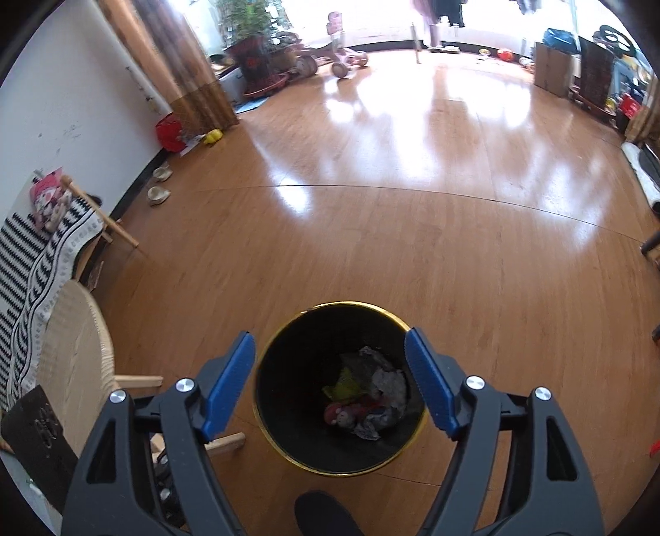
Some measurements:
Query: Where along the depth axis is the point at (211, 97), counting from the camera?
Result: 132.6 centimeters
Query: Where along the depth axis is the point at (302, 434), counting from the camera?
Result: 36.4 centimeters
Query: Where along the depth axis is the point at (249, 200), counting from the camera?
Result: 98.8 centimeters
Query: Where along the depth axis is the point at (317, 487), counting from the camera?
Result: 42.5 centimeters
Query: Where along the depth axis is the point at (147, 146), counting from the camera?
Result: 157.2 centimeters
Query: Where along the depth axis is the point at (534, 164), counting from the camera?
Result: 70.0 centimeters
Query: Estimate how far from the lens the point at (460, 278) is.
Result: 59.1 centimeters
